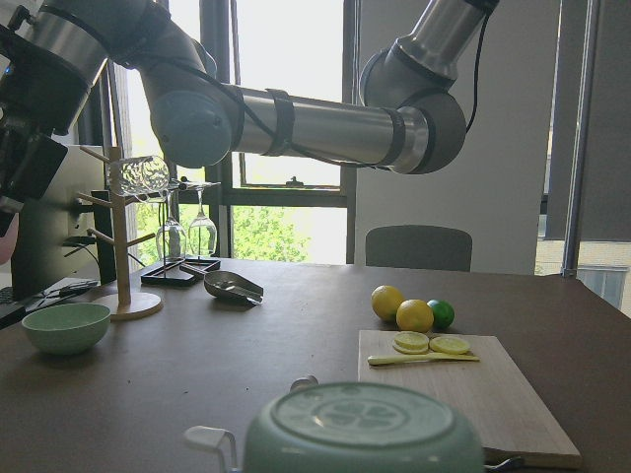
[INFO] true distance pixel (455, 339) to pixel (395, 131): 36.3 centimetres.
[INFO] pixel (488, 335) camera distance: 85.1 centimetres.
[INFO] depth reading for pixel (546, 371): 71.0 centimetres.
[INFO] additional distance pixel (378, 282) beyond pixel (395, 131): 54.4 centimetres.
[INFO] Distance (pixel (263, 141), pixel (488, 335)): 56.4 centimetres.
